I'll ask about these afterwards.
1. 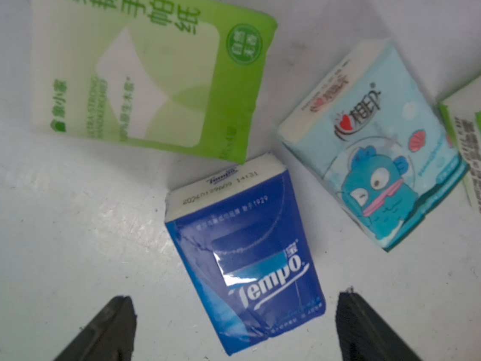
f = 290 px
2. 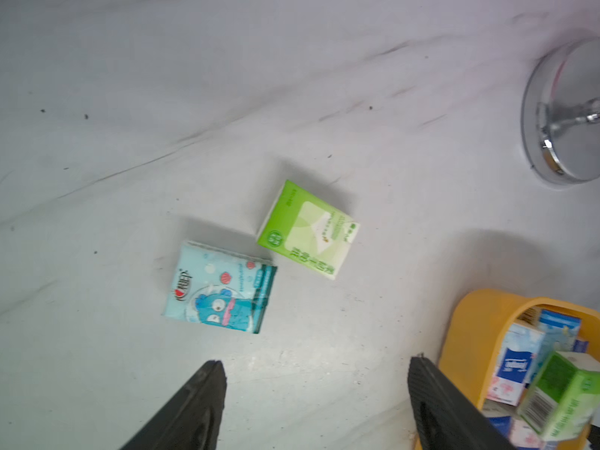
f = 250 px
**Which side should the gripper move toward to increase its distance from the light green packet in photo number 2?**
left

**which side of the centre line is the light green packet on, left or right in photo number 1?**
left

